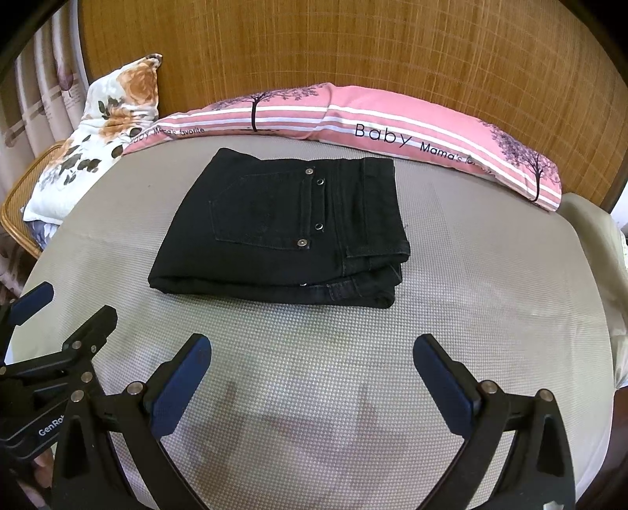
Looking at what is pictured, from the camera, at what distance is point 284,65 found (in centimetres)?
42.7

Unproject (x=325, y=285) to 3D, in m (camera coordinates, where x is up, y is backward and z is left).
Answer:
(-0.016, -0.205, -0.011)

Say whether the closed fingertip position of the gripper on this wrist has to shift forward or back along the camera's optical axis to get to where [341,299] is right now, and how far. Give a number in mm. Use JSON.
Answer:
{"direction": "forward", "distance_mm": 78}

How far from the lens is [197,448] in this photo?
0.15 metres

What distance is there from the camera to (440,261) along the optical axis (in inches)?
10.01

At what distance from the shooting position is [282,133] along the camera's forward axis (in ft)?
1.31

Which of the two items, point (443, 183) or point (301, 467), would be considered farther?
point (443, 183)

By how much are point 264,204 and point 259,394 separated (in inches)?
7.77

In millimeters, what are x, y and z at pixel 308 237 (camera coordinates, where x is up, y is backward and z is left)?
(27, -235, 4)

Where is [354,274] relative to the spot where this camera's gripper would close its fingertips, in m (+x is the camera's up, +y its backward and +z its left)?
(0.029, -0.075, -0.035)

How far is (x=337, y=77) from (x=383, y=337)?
54.5 cm

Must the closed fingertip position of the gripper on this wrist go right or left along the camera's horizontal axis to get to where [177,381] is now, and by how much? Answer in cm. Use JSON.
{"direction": "left", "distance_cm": 5.3}

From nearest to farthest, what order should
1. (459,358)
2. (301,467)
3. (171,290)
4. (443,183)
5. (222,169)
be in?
(301,467) → (459,358) → (171,290) → (222,169) → (443,183)

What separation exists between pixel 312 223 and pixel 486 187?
36.2 cm

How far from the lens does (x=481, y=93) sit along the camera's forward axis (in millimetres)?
333

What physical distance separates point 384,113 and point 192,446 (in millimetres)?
502

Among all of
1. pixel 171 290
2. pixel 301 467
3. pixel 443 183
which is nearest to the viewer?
pixel 301 467

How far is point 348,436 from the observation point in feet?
0.52

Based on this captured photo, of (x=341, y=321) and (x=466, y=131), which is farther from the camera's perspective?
(x=466, y=131)

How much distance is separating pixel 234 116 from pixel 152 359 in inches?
16.78

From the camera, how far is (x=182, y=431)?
0.15m

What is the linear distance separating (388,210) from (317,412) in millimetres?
199

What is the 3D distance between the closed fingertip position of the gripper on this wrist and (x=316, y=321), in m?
0.09

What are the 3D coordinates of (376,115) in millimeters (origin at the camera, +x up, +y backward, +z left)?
(248, -335, -106)

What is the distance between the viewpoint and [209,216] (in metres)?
0.26

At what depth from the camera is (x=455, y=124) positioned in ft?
1.05
